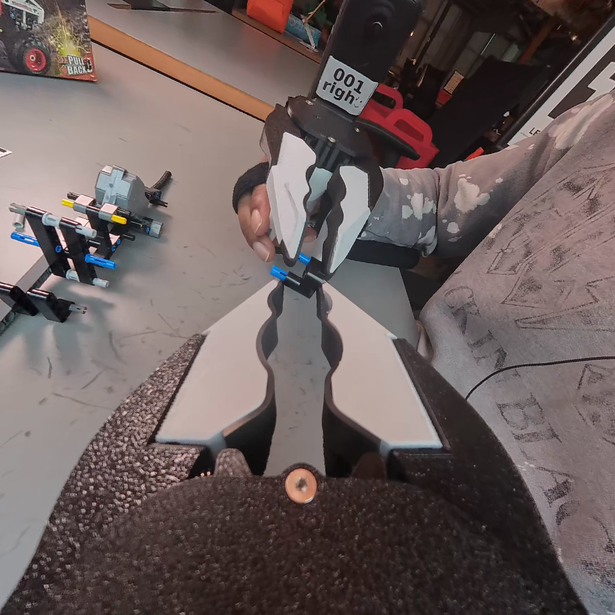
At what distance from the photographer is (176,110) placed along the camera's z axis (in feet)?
1.479

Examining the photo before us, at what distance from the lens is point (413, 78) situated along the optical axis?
162.24 inches

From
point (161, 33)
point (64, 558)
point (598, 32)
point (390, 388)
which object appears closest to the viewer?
point (64, 558)

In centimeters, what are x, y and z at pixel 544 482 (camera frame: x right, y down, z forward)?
(15.9, 11.8, 18.5)

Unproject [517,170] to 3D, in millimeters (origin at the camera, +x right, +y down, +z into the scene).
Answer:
(228, -149, 303)

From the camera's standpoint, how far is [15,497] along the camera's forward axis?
0.393 feet

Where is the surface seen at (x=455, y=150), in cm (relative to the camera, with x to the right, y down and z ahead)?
(49.1, -52.2, 92.1)

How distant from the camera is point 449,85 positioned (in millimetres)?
4186

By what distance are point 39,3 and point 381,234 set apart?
48.7 centimetres

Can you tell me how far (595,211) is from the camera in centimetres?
22.1

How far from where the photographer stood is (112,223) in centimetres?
21.5

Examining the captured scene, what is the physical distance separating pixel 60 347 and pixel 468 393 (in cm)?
30.5

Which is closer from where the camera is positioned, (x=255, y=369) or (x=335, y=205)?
(x=255, y=369)

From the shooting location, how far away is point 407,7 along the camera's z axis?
0.159 metres

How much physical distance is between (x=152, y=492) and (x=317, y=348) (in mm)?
198

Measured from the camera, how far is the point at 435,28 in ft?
14.392

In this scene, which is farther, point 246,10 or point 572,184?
point 246,10

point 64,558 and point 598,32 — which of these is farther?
point 598,32

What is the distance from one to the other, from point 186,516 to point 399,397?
5.5 cm

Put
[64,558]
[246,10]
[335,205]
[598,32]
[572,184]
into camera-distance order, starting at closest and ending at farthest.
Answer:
[64,558] → [335,205] → [572,184] → [598,32] → [246,10]

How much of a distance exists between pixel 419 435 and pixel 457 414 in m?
0.013

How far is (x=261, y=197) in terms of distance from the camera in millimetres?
181

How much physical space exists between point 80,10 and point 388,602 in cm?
59.8
